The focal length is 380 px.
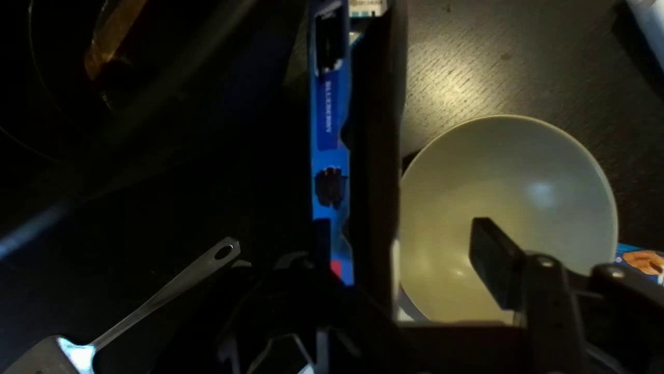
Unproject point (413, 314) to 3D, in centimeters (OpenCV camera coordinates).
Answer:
(6.2, 9.9, 30.3)

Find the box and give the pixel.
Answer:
(328, 135)

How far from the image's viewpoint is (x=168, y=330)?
0.328 metres

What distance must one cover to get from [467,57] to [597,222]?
16.8 centimetres

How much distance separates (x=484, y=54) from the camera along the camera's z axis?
13.09 inches

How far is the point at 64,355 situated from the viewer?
1.068ft

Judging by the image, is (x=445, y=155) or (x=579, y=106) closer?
(x=445, y=155)

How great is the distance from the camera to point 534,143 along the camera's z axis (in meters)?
0.287

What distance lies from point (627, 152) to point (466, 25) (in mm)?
180

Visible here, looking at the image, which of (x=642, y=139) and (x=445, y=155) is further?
(x=642, y=139)

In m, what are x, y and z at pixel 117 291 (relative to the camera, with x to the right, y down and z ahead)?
(-0.186, 0.087, 0.325)

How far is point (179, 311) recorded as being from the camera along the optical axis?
0.328 meters

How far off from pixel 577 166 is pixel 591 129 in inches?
3.02

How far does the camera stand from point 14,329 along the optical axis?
0.323 meters

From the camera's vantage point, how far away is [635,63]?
1.099 ft

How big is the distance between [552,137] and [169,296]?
333mm

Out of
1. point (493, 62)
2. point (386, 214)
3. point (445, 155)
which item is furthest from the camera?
point (493, 62)

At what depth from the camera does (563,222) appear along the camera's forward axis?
301mm
